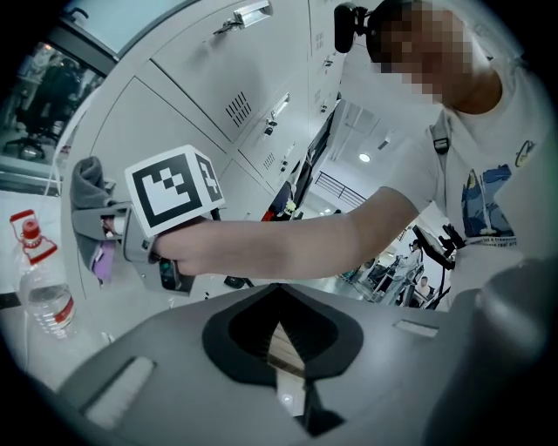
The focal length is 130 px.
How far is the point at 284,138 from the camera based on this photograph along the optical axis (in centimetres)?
50.5

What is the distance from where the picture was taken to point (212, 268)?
0.136m

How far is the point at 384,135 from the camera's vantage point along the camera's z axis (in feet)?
11.452

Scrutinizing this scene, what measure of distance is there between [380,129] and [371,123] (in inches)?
14.90

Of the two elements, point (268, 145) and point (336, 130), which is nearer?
point (268, 145)

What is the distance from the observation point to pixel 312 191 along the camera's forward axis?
22.465 feet

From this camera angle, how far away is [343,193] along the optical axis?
6.495 meters

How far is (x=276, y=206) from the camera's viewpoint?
126.7cm

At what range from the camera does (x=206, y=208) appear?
109mm

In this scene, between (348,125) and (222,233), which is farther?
(348,125)

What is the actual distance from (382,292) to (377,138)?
5.378m

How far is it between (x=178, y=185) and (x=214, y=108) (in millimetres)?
220

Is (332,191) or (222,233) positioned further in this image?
(332,191)

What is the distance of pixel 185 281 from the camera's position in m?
0.139

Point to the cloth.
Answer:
(87, 188)

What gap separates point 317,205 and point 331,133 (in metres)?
3.553

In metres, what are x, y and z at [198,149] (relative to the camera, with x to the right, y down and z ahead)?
(-0.166, -0.147, 0.225)

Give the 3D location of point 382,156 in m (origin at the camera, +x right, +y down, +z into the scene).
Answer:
(4.330, -2.748, 4.407)
